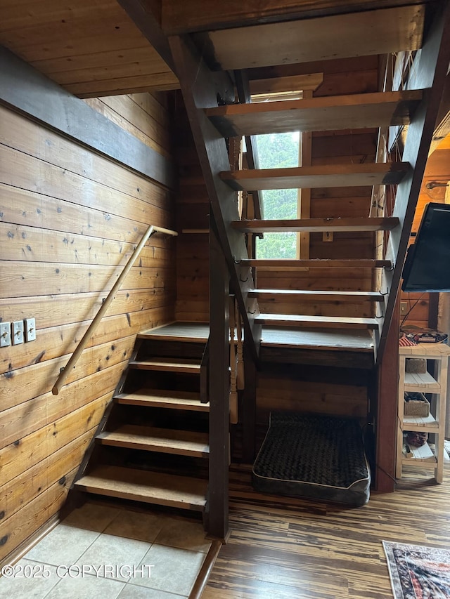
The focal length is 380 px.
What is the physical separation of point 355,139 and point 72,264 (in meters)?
2.51

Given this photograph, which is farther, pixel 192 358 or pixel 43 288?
pixel 192 358

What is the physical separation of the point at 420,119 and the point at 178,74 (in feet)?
2.62

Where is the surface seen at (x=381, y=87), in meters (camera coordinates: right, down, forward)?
(1.03, -1.40, 2.53)

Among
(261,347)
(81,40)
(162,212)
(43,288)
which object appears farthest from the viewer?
(162,212)

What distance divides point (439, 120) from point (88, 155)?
1843 mm

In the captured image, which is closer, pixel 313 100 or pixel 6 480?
pixel 313 100

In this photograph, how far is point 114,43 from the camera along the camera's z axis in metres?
1.62

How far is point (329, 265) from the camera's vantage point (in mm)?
1901

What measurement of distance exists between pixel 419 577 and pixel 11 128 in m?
2.80

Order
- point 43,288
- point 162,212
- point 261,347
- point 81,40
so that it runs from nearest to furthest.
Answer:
point 81,40 → point 43,288 → point 261,347 → point 162,212

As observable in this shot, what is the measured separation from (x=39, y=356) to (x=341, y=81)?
313cm

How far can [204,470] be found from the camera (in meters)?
2.73

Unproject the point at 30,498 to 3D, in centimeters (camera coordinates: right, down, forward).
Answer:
(-98, 100, 193)

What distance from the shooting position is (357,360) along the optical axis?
2656 millimetres

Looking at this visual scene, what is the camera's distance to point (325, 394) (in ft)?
10.7

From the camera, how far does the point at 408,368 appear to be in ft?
9.75

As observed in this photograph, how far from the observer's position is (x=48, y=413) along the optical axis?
204 cm

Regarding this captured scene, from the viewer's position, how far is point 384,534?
2115 mm

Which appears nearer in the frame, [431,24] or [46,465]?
[431,24]

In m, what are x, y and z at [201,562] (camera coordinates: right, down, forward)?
(-0.11, 1.28, 1.87)

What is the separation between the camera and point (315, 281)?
135 inches

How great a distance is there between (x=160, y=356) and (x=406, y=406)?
1.84 m
